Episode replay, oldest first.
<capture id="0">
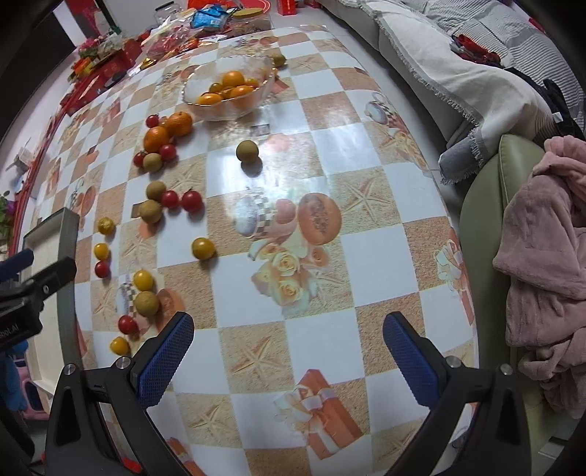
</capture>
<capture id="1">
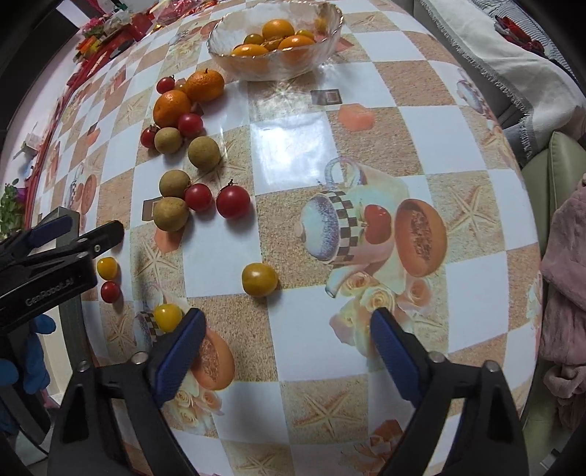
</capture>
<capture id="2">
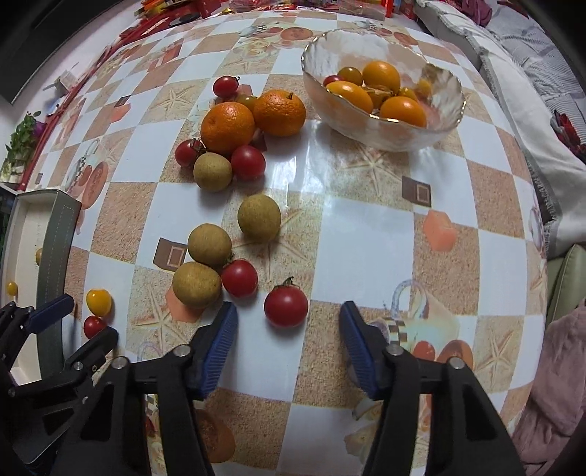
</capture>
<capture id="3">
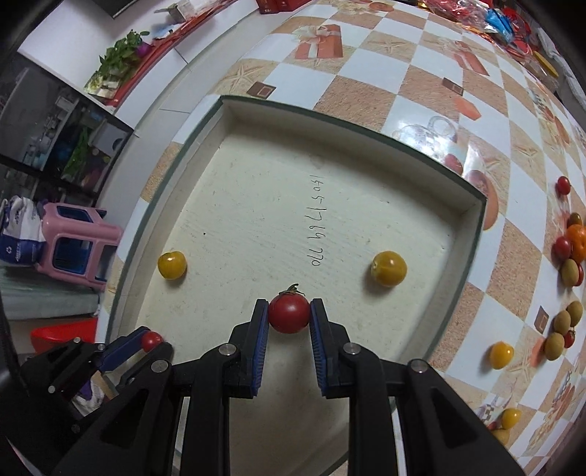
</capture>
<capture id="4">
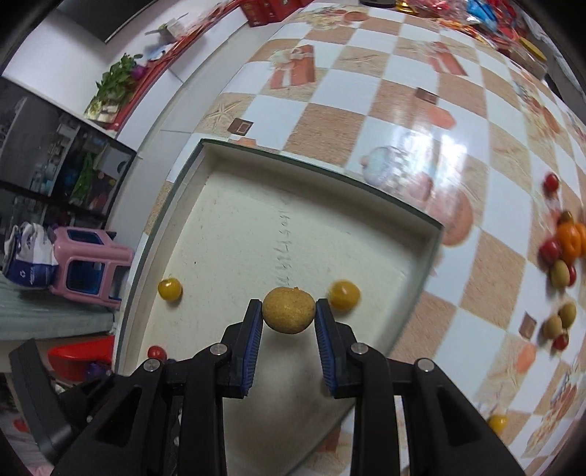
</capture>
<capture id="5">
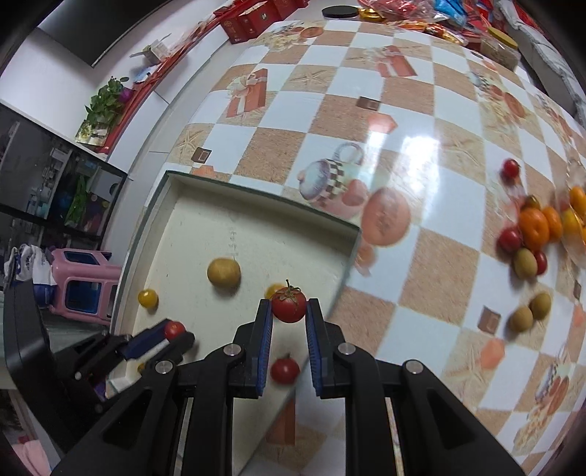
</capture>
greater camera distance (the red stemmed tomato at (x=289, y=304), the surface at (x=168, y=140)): surface at (x=168, y=140)
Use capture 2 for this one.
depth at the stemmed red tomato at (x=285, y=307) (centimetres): 11
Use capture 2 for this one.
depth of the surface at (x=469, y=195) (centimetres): 13
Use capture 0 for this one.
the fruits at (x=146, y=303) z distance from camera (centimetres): 18
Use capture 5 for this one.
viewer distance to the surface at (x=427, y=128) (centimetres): 17
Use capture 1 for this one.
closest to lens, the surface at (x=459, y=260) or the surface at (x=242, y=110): surface at (x=459, y=260)
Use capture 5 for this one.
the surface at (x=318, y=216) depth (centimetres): 16
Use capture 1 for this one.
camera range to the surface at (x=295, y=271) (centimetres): 14
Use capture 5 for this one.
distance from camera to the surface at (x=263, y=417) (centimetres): 16
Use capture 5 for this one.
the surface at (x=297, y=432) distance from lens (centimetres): 15
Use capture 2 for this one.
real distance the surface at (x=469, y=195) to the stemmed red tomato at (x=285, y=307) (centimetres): 16
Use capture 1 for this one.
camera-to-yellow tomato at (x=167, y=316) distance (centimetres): 14
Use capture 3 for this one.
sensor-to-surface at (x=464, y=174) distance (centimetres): 13
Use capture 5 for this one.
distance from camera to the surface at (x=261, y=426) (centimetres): 16
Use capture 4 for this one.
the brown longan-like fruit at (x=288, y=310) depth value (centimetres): 11
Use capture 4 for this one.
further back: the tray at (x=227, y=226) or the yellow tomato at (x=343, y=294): tray
